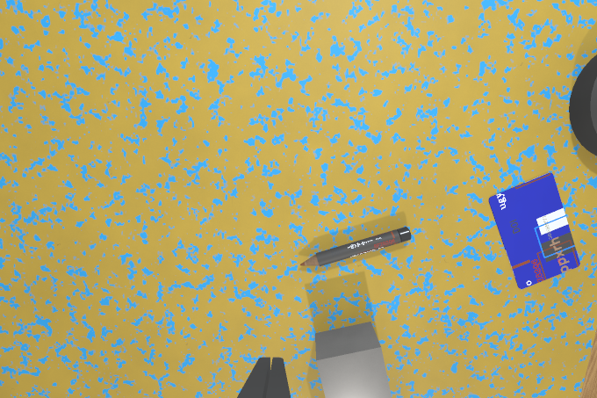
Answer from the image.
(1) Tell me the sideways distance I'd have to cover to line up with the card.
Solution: 20.0cm right.
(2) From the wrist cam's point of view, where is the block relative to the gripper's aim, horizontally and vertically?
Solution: 4.9cm right, then 10.6cm down.
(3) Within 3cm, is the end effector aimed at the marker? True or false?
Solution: False.
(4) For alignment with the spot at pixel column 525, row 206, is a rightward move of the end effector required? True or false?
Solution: True.
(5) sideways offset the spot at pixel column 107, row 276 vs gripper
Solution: 15.7cm left.
